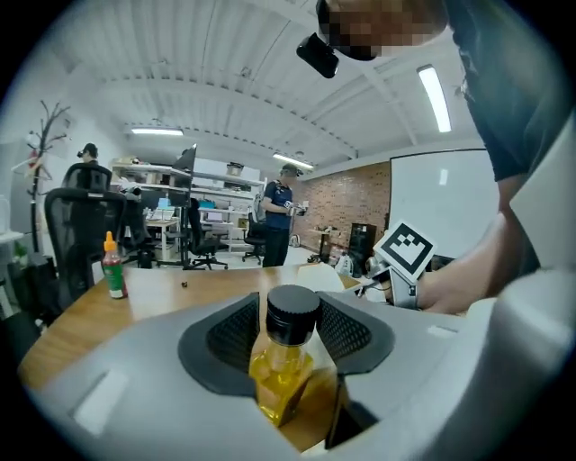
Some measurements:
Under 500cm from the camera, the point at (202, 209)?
Yes
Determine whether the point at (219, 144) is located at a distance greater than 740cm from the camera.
No
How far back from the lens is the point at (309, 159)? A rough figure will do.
411cm
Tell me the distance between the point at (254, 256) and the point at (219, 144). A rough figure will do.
298cm
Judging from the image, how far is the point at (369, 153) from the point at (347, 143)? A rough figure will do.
62cm
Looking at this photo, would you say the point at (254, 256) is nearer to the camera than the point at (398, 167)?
No
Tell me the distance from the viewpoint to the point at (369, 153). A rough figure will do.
287cm
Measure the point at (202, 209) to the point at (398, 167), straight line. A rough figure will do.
341cm
